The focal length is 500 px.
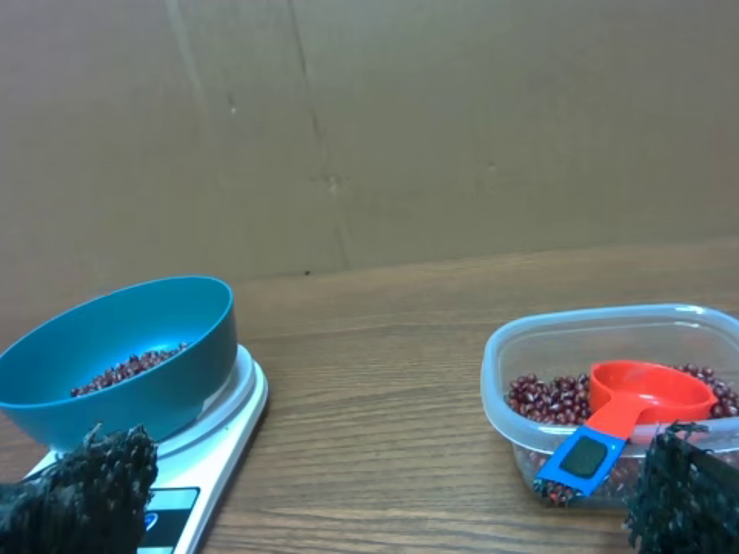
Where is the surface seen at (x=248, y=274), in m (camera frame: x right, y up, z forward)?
(-0.164, 0.003, 0.698)

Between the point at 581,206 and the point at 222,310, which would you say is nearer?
the point at 222,310

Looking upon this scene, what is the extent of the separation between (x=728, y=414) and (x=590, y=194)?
0.34m

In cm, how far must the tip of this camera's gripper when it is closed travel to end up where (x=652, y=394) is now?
26.6

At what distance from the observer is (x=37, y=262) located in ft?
2.50

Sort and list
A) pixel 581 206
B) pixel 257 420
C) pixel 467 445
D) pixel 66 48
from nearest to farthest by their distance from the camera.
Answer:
pixel 467 445 < pixel 257 420 < pixel 581 206 < pixel 66 48

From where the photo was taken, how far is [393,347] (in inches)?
18.67

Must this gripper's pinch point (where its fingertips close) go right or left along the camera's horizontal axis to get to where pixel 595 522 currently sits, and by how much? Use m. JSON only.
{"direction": "right", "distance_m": 0.121}

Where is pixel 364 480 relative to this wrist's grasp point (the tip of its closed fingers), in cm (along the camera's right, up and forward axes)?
(-0.9, -10.2, 24.0)

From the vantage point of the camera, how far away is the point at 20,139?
67.5 cm

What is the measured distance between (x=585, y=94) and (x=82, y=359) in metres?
0.54

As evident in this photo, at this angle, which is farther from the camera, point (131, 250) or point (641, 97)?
point (131, 250)

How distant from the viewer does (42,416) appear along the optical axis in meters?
0.31

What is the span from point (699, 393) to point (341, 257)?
0.46 m

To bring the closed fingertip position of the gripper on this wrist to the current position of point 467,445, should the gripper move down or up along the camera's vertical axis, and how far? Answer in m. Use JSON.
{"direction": "down", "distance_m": 0.083}

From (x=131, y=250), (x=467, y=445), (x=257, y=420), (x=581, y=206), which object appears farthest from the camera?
(x=131, y=250)

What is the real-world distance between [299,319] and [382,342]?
12.0cm

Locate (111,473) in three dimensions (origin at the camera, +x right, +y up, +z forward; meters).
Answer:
(-0.042, -0.032, 0.084)

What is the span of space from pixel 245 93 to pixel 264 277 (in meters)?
0.24

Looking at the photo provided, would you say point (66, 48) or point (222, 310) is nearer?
point (222, 310)

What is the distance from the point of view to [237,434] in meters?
0.37

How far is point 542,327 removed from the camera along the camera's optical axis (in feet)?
1.09

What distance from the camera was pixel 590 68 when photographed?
0.50 m

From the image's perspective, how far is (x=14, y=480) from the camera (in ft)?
1.34

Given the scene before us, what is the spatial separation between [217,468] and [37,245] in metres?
0.58

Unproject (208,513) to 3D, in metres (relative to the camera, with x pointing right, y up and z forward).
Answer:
(-0.100, -0.148, 0.319)

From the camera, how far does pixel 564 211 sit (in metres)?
0.57
